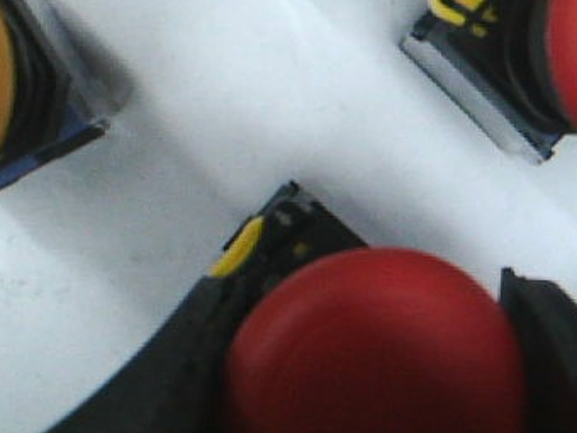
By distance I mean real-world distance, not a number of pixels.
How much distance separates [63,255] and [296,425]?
0.090 metres

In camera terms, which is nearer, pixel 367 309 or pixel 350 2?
pixel 367 309

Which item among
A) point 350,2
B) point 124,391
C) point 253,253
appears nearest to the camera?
point 124,391

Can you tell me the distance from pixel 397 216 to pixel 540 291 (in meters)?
0.070

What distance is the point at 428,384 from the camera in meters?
0.096

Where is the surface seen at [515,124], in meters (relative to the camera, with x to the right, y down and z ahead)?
(0.041, -0.016, 0.147)

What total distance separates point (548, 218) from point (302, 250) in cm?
6.3

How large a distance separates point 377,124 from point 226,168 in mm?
32

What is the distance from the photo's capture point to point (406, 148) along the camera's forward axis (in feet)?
0.566

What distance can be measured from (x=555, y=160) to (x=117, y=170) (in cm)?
9.1

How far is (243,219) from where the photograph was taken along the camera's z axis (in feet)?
0.567

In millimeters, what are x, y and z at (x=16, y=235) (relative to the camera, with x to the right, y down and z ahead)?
(-53, 3, 171)

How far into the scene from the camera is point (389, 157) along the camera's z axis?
0.566 ft

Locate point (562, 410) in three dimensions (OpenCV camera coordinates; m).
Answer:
(0.028, 0.020, 0.087)

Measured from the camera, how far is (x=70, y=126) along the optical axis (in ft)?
0.480

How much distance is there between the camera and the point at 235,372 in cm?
9.8

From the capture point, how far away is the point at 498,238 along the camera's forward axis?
0.177 metres

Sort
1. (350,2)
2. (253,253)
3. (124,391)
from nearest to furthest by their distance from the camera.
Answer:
(124,391) < (253,253) < (350,2)

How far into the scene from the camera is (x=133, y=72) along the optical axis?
0.167m

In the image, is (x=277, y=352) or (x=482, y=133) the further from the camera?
(x=482, y=133)

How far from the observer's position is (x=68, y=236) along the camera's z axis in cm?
17.2

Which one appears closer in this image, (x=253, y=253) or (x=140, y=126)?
(x=253, y=253)

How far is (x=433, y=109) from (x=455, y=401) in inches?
3.47
